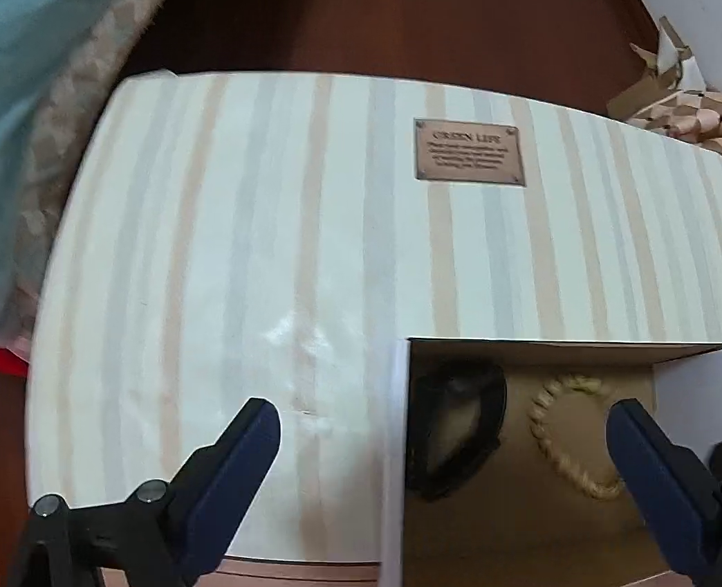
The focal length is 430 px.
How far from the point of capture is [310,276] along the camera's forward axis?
246 millimetres

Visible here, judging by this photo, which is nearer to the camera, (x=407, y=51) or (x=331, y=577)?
(x=331, y=577)

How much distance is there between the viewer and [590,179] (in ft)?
0.866

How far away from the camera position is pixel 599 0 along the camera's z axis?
95.9 cm

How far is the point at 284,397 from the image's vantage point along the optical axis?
0.749ft

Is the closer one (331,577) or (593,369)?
(331,577)

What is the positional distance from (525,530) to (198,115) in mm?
347

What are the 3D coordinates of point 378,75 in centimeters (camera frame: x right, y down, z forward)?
(2.3, -47.1, 83.6)

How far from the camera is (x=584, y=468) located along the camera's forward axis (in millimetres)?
212

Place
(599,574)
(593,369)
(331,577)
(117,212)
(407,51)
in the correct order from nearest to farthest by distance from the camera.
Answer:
(599,574) → (331,577) → (593,369) → (117,212) → (407,51)

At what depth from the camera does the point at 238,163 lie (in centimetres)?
26.5

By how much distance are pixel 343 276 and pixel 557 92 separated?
0.883 meters

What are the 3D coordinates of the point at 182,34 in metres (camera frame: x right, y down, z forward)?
(-0.490, -0.640, 0.875)

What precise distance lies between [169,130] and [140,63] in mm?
848

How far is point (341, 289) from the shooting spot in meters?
0.244

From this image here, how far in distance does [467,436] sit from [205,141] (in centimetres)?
25.3

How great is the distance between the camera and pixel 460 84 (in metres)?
0.834

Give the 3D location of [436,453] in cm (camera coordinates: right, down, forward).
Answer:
(3.9, 8.7, 21.7)

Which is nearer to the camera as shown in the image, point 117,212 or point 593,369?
point 593,369

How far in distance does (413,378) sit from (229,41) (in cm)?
98.6

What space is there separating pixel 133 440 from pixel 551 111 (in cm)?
36.8

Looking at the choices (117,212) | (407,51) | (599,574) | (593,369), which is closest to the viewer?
(599,574)

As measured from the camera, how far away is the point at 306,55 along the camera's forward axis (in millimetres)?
851
